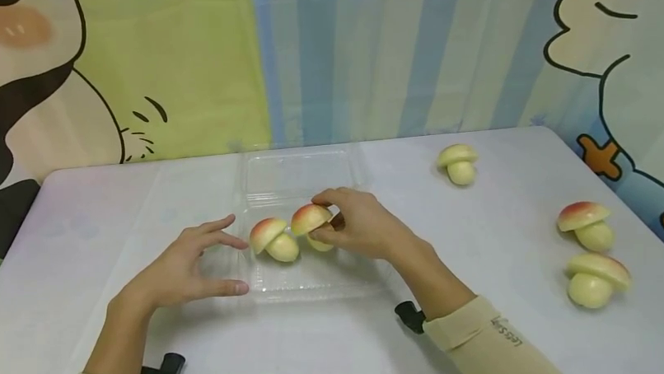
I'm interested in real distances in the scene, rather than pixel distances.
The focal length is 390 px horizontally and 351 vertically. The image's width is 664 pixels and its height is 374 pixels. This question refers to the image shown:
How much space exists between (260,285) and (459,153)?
39.9 cm

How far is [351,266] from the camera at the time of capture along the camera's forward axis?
58.5cm

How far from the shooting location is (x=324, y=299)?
55.0cm

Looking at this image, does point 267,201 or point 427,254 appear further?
point 267,201

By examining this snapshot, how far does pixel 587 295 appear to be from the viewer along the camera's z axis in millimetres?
559

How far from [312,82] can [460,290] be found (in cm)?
40.4

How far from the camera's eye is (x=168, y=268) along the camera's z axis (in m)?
0.449

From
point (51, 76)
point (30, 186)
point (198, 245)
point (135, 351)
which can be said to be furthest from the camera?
point (30, 186)

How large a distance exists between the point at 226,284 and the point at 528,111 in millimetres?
679

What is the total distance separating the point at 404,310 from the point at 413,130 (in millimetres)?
400

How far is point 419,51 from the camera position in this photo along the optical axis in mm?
633

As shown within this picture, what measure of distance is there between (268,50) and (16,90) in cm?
41.6

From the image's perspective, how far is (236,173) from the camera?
0.699 meters

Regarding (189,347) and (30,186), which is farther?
(30,186)

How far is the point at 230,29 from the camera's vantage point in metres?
0.533

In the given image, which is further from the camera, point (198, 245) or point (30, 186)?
point (30, 186)

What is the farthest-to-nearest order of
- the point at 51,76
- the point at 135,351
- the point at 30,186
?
the point at 30,186, the point at 51,76, the point at 135,351

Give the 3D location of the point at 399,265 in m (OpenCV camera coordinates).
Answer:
(0.074, 0.096, 0.458)

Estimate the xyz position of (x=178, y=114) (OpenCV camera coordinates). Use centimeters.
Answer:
(-26.7, -13.9, 63.6)

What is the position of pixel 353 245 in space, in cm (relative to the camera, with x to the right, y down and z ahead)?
(2.5, 7.9, 49.5)

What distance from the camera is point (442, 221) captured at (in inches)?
25.16

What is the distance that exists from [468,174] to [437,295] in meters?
0.325

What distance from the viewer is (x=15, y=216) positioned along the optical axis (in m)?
0.589
